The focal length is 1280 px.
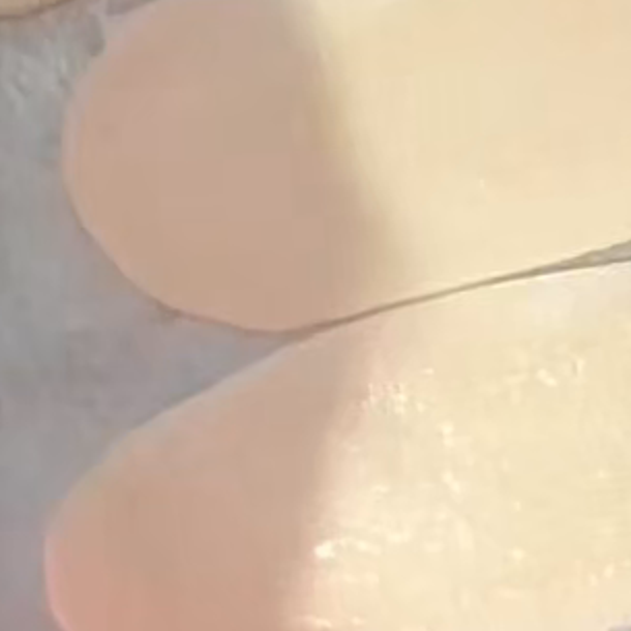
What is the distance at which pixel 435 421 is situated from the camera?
431mm

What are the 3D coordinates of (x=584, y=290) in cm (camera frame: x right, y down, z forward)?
(9.2, -0.9, 44.3)

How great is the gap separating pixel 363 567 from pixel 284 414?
0.183 feet

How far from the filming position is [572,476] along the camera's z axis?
0.436 metres

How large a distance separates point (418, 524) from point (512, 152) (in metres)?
0.130

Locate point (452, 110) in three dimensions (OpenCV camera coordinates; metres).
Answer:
(0.047, -0.071, 0.439)

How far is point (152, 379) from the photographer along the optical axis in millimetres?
428

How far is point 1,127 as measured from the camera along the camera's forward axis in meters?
0.431

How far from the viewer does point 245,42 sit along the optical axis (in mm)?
437

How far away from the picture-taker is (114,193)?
0.432 metres

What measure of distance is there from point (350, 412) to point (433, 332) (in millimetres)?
39

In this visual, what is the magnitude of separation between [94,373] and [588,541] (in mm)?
174

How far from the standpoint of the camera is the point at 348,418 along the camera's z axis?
0.427 metres

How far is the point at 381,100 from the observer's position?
1.433ft

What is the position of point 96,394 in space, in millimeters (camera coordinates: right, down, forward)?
(-74, 26, 430)

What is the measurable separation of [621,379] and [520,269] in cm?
5.1

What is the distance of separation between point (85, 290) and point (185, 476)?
0.072m

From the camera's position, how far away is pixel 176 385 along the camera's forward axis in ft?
1.405
